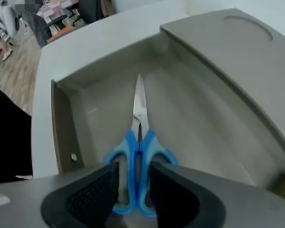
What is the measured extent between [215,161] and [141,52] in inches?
6.49

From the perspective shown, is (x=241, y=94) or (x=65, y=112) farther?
(x=65, y=112)

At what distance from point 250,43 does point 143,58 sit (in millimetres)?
152

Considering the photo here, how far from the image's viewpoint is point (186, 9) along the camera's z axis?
0.824 feet

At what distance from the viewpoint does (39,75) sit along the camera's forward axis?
0.729ft

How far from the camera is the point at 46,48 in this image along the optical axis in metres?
0.28

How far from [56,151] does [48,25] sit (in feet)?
4.56

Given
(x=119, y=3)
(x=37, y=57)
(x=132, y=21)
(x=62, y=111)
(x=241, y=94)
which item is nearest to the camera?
(x=241, y=94)

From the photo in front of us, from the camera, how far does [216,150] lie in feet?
0.40

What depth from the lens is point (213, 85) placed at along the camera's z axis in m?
0.14

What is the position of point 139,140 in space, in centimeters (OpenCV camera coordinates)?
(-0.3, 2.8, 13.3)

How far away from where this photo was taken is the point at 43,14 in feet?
2.54

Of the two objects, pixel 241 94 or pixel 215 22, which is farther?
pixel 215 22

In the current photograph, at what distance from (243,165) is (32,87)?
222.0 cm

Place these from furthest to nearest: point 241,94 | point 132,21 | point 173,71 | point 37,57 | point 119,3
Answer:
point 37,57 > point 119,3 > point 132,21 > point 173,71 > point 241,94

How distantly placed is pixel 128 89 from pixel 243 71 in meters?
0.14

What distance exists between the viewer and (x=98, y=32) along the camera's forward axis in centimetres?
27.2

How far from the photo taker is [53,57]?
0.25m

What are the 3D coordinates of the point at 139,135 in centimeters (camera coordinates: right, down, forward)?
(-0.3, 2.4, 13.6)

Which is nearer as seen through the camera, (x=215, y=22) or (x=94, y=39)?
(x=215, y=22)

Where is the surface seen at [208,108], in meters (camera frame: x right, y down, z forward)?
(0.077, -0.006, 0.141)

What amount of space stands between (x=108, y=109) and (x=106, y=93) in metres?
0.03

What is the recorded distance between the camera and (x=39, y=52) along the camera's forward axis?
1967 millimetres
